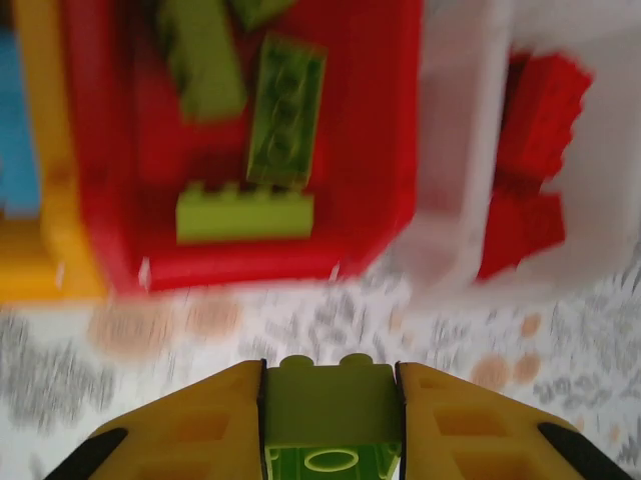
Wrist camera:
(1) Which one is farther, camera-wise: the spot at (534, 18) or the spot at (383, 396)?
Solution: the spot at (534, 18)
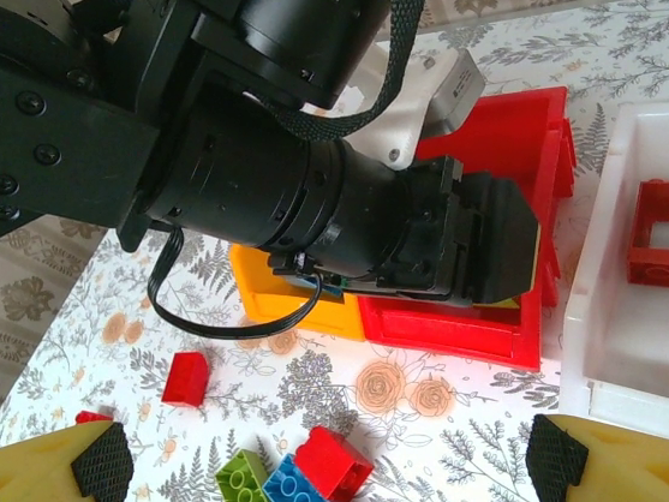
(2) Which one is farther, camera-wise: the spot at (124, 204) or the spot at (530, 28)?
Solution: the spot at (530, 28)
